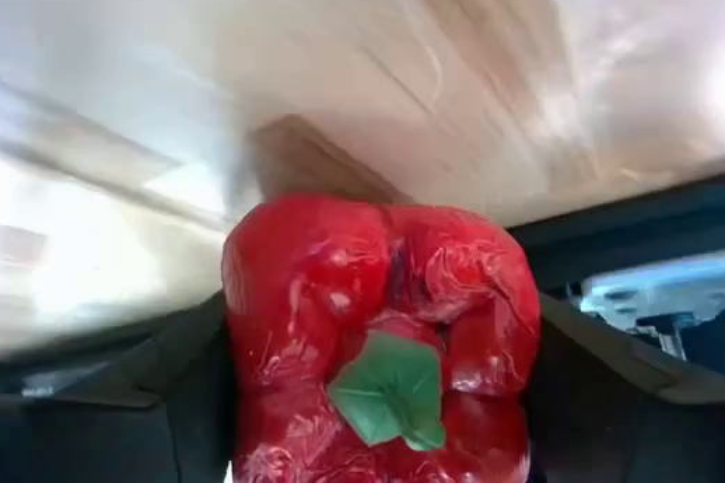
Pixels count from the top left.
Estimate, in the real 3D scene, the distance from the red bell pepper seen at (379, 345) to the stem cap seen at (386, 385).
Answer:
0.7 centimetres
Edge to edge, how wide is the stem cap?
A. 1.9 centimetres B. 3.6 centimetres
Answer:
A. 1.9 centimetres
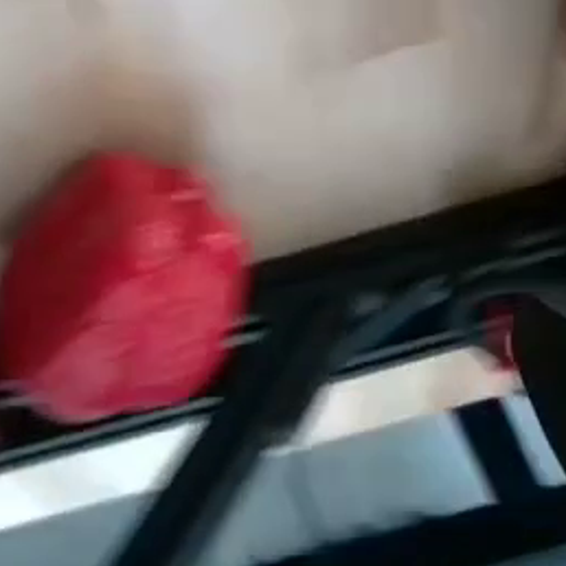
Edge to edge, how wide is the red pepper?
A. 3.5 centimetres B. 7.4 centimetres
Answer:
B. 7.4 centimetres
